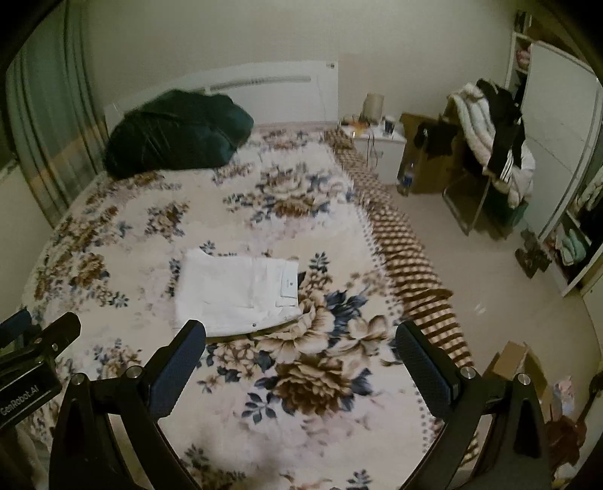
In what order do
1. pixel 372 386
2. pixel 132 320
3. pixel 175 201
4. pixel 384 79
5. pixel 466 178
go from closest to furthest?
pixel 372 386, pixel 132 320, pixel 175 201, pixel 384 79, pixel 466 178

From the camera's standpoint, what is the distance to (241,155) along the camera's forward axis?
1347mm

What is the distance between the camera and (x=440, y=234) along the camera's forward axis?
1.770m

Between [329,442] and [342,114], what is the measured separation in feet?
7.438

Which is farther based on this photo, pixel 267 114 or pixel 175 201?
pixel 267 114

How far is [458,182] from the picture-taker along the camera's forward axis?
200.1cm

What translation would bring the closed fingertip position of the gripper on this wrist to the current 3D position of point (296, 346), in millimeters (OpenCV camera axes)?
(-12, 195, 450)

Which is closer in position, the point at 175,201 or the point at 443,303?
the point at 443,303

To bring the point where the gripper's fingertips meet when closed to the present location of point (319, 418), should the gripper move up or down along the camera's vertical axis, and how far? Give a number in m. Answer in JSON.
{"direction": "down", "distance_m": 0.351}

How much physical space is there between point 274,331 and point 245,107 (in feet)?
6.164

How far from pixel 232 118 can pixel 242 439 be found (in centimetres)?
171.9

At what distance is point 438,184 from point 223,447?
2.616 m

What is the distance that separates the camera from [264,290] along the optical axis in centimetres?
65.6

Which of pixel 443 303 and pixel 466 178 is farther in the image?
pixel 466 178

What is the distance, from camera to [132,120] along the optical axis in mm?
1104

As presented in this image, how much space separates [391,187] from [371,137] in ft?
2.035

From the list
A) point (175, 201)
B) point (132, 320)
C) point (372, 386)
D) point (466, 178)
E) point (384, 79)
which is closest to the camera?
point (372, 386)

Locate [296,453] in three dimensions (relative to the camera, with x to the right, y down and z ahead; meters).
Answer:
(-0.010, 0.470, 0.412)

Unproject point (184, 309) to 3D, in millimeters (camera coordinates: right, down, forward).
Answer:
(-330, 149, 596)

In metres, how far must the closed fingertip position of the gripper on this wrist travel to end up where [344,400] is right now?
0.487

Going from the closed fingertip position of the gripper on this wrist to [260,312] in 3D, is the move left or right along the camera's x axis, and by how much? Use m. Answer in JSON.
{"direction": "left", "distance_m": 0.109}

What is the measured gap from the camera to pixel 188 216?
0.943 meters

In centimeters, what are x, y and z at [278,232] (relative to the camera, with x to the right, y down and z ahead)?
(-8.0, -9.5, 86.9)

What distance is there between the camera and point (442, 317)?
0.621 meters

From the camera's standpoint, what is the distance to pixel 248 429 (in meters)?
0.442

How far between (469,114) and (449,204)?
3.325 ft

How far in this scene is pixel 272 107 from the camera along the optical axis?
1.702m
